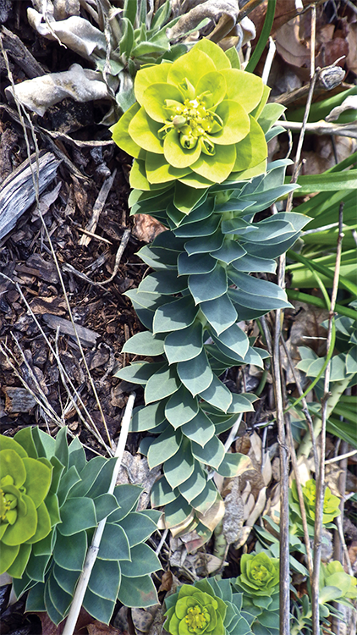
Planning a pinch grasp on the leaf rosette seen at <193, 121>: how wide is it? No need to be exact.
Answer: The physical width of the leaf rosette seen at <193, 121> comes out to 75 mm.
Which is closest to the camera between the spiral leaf arrangement seen at <200, 264> and the wood chip seen at <69, 329>?
Answer: From the camera's viewpoint, the closer of the spiral leaf arrangement seen at <200, 264> and the wood chip seen at <69, 329> is the spiral leaf arrangement.
How much is the width of the wood chip seen at <69, 329>? No need to be exact.
Answer: The real-world width of the wood chip seen at <69, 329> is close to 8 mm.
The wood chip seen at <69, 329> length? No need to be exact.
Answer: At its longest, the wood chip seen at <69, 329> measures roughly 37 mm.
Could you tell me how long the spiral leaf arrangement seen at <200, 264> is in the real world? No need to be exact.
Answer: The true length of the spiral leaf arrangement seen at <200, 264>, not its pixel size, is 258 mm.
Give me the depth of the leaf rosette seen at <193, 121>. No need to be exact.
Answer: The picture puts the leaf rosette seen at <193, 121> at a depth of 208 mm.
